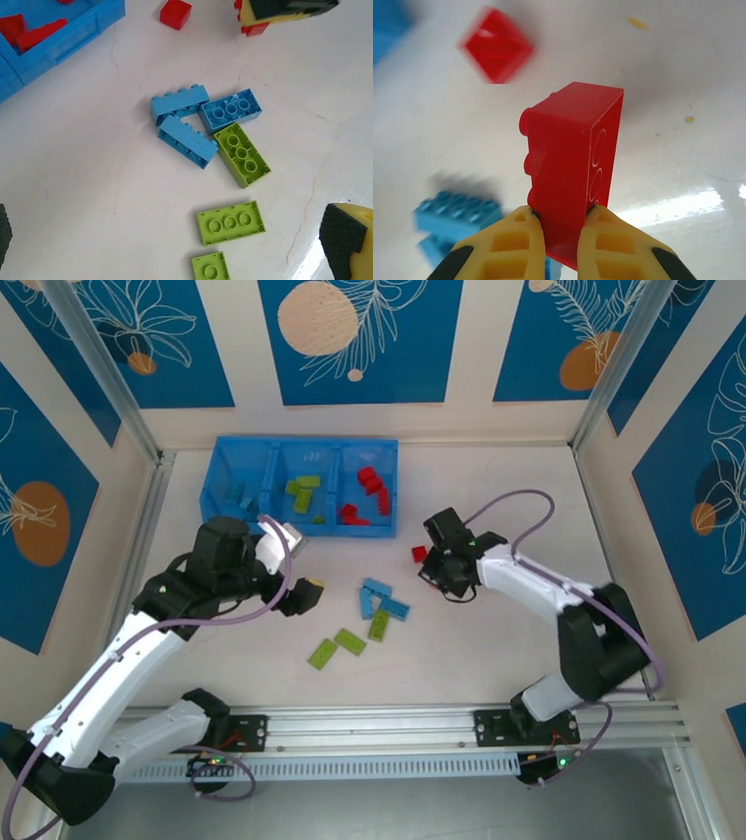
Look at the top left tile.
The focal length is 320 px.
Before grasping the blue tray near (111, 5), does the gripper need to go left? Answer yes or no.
yes
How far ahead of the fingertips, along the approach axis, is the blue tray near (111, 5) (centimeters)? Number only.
31.2
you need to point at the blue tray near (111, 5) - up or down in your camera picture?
up
